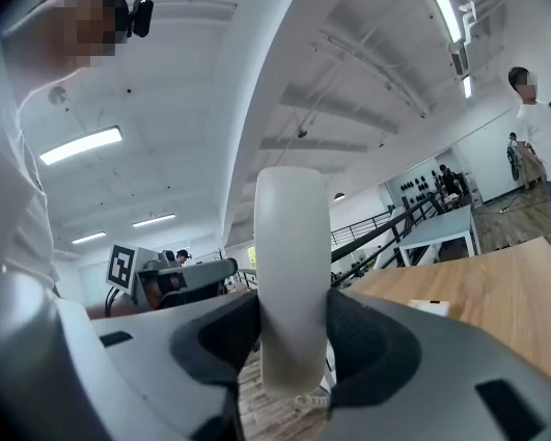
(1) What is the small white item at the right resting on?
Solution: It is resting on the wooden tabletop.
(2) How far does the point at pixel <293, 265> lie from the point of view of this shot in meters?
Solution: 0.08 meters.
(3) How far are pixel <302, 158> and the point at pixel <293, 265> from each other in meters?
Solution: 5.40 meters.
(4) How far off is pixel <180, 114> from whoever took this picture in meters?
Solution: 2.14 meters.
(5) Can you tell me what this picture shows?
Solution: A gripper with black pads holds a smooth white object upright in a large, bright room with a white ceiling, a wooden tabletop, railings and a few people in the background.
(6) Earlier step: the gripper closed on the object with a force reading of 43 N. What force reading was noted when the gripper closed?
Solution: 43 N
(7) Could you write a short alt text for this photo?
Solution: Wide-angle view of a gripper grasping a rounded white object in a bright indoor workspace.
(8) How far does the camera sit from pixel <280, 146> in meters?
Solution: 3.83 meters.
